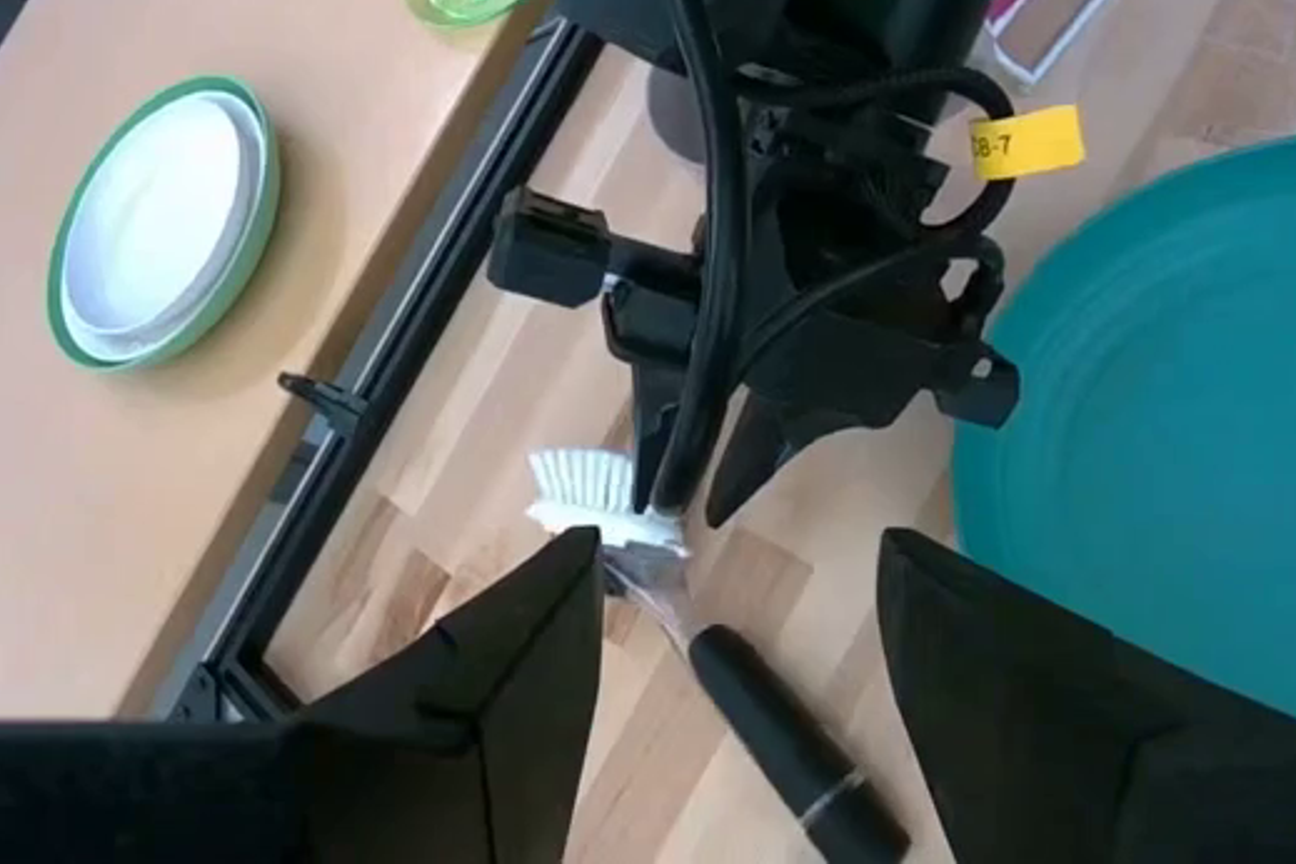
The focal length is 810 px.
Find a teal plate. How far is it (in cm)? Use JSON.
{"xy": [253, 238], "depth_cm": 58.1}
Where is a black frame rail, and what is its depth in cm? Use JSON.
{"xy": [238, 690], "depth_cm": 48.1}
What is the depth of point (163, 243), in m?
0.618
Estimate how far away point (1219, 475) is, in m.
0.306
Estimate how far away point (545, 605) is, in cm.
7.8
